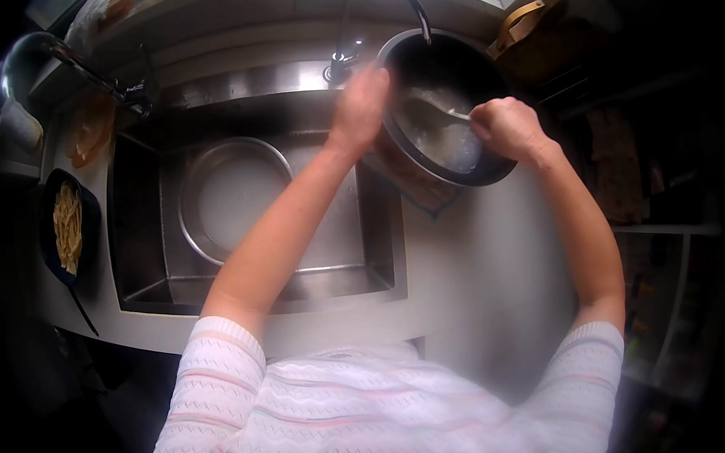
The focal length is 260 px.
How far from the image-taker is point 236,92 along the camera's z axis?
2.026ft

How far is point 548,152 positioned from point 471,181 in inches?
4.01

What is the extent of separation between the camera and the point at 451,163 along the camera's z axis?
0.398 meters

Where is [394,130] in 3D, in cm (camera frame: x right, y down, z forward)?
(3.5, -10.4, 26.4)

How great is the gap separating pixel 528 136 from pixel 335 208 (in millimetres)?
452

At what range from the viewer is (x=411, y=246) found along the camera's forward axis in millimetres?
435

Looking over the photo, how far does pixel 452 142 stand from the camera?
0.391m

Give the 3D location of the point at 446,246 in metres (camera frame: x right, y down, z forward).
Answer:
(0.151, 0.037, 0.439)

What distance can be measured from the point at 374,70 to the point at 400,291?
1.143 feet

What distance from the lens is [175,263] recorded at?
51.6cm

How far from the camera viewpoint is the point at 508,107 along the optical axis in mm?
236

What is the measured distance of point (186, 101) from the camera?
23.25 inches

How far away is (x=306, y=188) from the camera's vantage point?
0.843ft

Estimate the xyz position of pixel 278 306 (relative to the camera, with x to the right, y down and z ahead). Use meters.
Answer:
(-0.135, 0.132, 0.386)

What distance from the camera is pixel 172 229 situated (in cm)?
51.5
